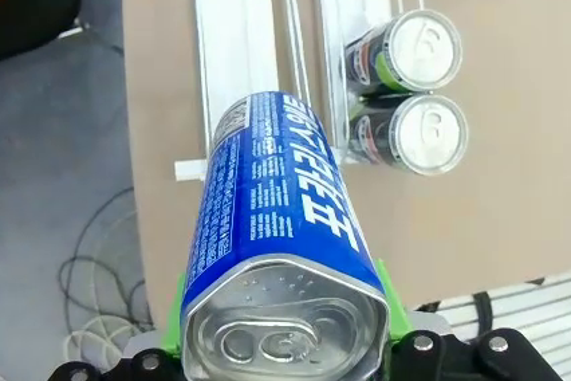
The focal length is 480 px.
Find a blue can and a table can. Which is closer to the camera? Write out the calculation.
Blue can: at (284, 307), depth ≈ 11.1 cm
Table can: at (410, 55), depth ≈ 31.0 cm
Comparison: 11.1 < 31.0
Closer: blue can
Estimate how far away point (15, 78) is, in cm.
131.1
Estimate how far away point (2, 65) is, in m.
1.30
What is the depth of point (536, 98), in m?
0.48
